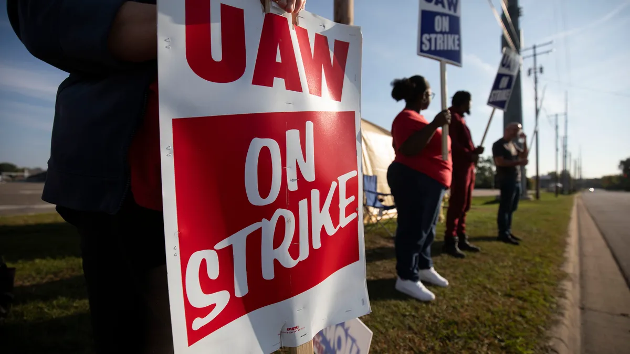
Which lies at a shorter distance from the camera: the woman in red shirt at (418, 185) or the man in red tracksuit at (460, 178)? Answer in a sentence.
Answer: It looks like the woman in red shirt is nearer.
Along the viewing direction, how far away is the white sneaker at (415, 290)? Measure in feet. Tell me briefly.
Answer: Approximately 10.4 ft.
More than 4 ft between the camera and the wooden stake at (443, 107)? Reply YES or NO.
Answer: YES
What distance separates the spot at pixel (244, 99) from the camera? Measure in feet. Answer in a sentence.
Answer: It's about 4.4 ft away.
